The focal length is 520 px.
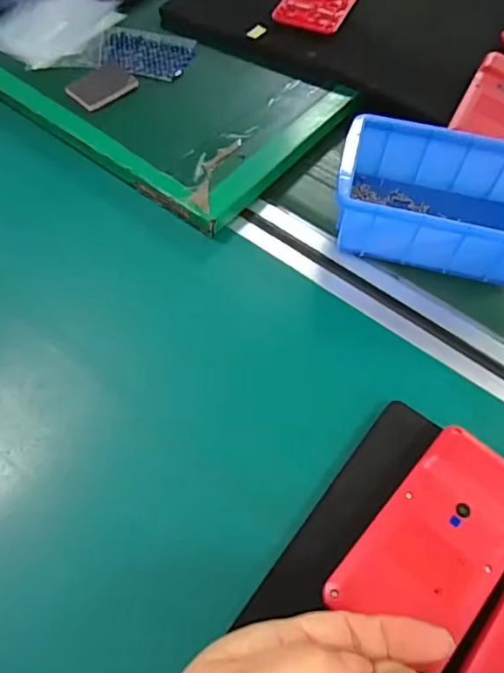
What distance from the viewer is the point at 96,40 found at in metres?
0.48

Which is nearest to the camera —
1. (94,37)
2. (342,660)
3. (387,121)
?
(342,660)

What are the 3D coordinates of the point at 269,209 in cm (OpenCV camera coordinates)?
(1.4, -10.0, 41.4)

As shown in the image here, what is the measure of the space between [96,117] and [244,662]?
0.41 meters

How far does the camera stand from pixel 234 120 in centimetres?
43.5

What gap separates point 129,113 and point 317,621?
401mm

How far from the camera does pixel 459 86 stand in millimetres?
460

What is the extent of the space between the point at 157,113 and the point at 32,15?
0.18m

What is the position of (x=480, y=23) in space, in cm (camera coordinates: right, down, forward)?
(21.7, -29.7, 49.7)

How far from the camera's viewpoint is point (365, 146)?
1.339ft

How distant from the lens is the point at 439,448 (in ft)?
0.94

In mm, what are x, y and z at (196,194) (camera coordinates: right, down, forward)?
(-41, -105, 391)

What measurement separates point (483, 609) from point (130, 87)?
45.6 cm

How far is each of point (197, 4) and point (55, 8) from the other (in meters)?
0.14

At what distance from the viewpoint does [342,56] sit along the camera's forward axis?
47.3cm

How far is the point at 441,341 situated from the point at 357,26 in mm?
322

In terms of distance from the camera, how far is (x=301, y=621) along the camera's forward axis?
20.7cm

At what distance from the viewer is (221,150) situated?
0.42 metres

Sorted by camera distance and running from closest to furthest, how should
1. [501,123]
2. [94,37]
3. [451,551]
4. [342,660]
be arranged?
1. [342,660]
2. [451,551]
3. [501,123]
4. [94,37]

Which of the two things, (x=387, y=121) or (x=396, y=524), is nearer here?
(x=396, y=524)

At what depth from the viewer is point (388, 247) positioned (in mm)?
373

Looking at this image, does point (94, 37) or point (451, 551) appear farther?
point (94, 37)
